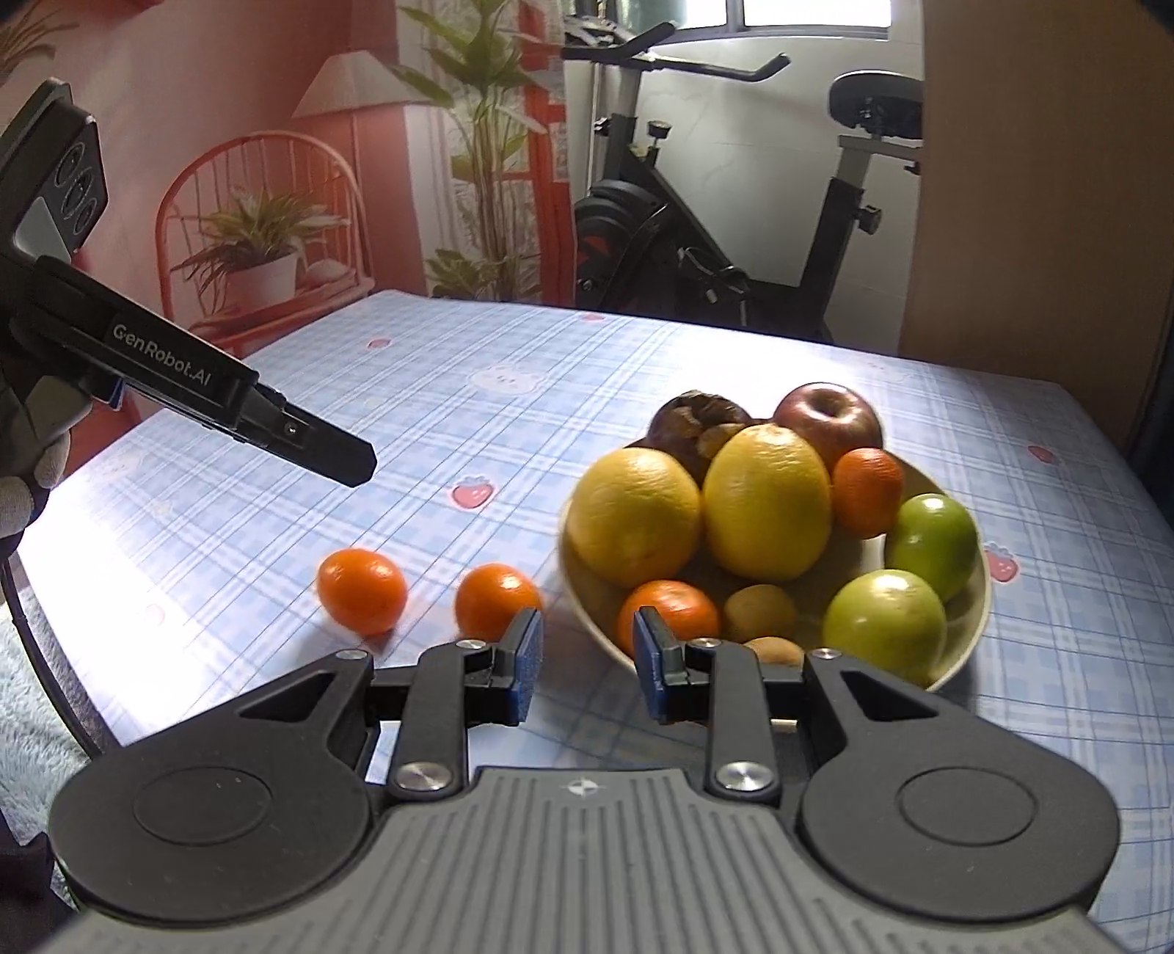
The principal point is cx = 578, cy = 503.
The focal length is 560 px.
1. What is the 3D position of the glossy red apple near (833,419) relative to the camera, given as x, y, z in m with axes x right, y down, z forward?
[0.112, -0.028, 0.222]
